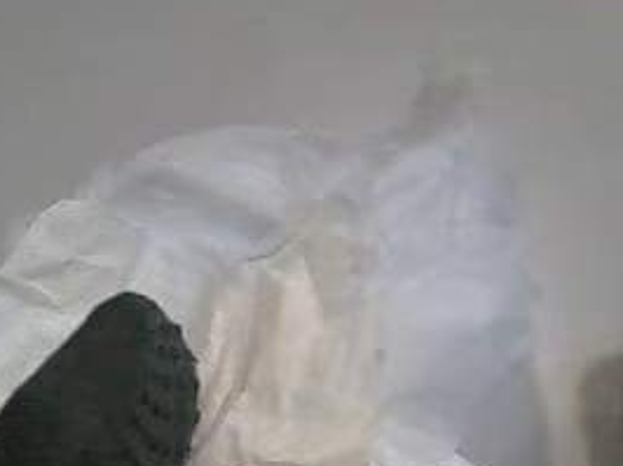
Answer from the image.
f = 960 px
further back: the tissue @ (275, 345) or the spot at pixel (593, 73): The spot at pixel (593, 73).
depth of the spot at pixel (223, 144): 127 millimeters.
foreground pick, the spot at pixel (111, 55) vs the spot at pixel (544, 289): The spot at pixel (544, 289).
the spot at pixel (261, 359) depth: 102 millimeters.
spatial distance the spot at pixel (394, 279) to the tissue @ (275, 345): 17 millimeters.
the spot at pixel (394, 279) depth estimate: 111 millimeters.
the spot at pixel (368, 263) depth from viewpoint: 111 millimeters.
